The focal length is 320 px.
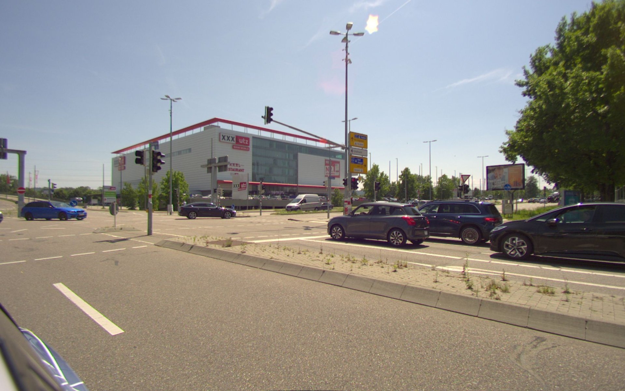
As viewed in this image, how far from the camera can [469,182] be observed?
88.0 ft

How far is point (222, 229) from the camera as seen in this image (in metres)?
16.8

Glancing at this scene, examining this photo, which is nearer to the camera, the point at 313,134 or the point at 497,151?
the point at 313,134

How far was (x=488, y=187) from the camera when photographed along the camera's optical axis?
123 feet

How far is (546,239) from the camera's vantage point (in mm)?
8096

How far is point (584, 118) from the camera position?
2457 cm

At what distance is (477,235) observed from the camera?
1186cm

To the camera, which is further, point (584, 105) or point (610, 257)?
point (584, 105)

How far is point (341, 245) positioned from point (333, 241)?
1.29 m

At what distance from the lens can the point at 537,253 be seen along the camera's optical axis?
872cm

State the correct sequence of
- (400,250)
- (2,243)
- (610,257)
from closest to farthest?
(610,257) < (400,250) < (2,243)

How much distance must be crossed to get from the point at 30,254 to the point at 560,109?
86.7 feet

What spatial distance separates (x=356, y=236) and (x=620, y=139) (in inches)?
790

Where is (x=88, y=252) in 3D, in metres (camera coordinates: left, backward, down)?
(5.84, -8.65, 1.51)

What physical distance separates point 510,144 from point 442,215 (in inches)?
799

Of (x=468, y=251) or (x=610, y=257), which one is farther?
(x=468, y=251)

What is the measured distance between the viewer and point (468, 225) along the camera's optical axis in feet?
40.7

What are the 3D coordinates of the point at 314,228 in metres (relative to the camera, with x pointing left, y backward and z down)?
(-0.40, -19.20, 1.94)

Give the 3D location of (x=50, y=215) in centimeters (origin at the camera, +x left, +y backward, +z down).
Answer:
(1881, -2376, 150)

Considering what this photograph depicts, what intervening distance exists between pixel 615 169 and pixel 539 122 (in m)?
6.38

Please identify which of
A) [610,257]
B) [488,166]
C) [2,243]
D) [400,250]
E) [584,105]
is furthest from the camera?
[488,166]

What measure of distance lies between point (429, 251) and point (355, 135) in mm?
14251

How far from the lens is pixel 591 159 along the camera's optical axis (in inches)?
975
